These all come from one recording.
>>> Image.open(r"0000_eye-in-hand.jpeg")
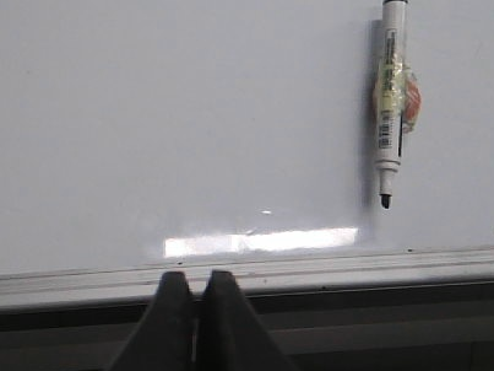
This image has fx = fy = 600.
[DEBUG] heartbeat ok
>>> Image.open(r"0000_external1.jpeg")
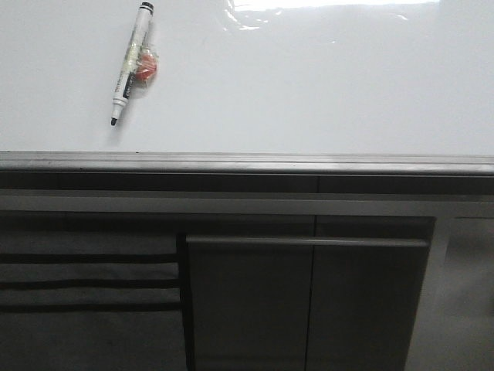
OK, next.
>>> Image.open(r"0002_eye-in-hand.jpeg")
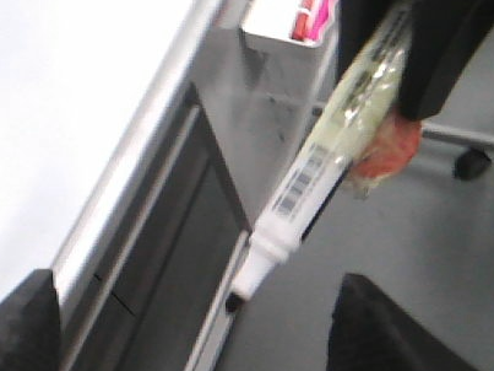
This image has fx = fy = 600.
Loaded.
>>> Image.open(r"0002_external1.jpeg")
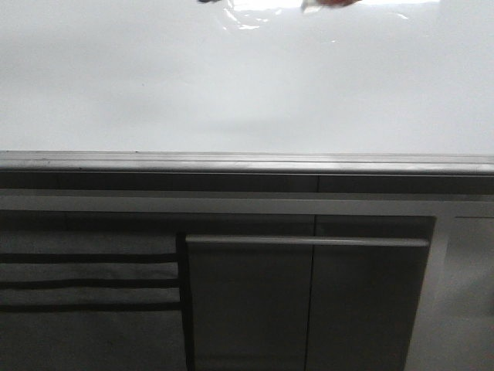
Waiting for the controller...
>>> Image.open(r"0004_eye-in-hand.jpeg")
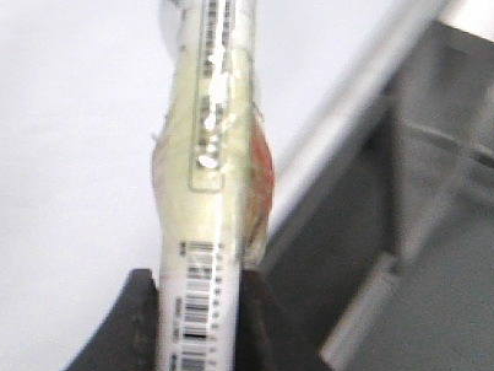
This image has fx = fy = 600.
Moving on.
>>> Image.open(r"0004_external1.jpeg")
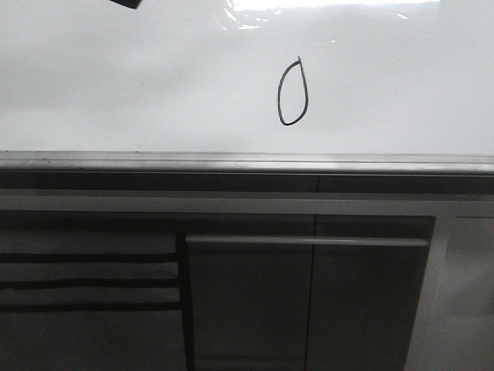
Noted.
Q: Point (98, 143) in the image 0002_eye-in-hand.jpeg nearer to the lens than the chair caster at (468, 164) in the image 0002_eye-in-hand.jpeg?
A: yes
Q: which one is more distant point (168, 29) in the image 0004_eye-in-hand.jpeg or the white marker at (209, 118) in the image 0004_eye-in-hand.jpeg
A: point (168, 29) in the image 0004_eye-in-hand.jpeg
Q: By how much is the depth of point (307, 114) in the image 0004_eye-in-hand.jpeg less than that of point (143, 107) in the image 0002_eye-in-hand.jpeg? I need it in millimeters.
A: 69
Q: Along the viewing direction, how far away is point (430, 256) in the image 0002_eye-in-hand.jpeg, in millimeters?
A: 1198
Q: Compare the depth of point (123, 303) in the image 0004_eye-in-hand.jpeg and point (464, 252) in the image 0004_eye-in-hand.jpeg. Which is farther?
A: point (464, 252) in the image 0004_eye-in-hand.jpeg
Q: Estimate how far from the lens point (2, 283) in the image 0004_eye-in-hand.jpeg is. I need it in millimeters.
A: 244
